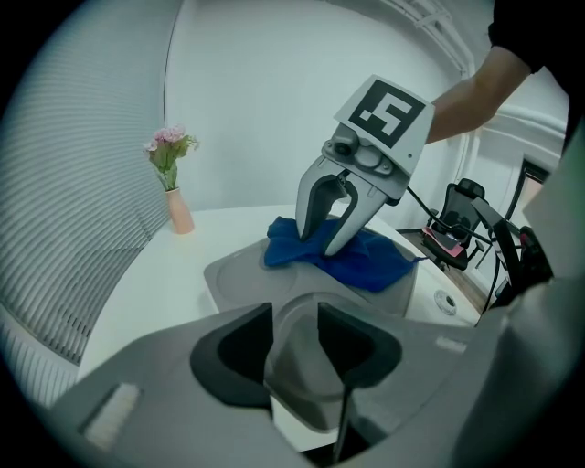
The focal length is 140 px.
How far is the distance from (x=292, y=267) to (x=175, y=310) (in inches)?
8.48

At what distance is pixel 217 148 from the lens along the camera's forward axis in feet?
2.617

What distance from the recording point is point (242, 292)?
0.126m

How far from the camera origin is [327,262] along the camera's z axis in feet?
0.525

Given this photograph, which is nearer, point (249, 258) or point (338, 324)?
point (338, 324)

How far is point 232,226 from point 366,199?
0.371 m

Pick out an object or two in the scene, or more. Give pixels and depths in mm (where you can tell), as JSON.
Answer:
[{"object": "white table", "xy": [151, 297]}, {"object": "box", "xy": [239, 275], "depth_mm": 148}]

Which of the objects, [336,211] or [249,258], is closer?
[249,258]

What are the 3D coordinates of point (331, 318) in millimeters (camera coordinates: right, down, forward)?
(24, 53, 76)

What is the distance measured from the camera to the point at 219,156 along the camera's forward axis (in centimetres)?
83.0

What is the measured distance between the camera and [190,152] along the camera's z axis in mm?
751

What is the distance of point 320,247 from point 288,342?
0.104 meters

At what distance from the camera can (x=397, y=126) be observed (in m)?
0.079

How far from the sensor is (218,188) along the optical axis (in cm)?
93.5

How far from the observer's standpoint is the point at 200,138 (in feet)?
2.398

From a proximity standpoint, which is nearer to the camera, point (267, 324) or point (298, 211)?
point (267, 324)

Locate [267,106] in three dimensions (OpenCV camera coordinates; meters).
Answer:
(-0.177, -0.866, 0.732)

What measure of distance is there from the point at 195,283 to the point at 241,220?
9.65 inches
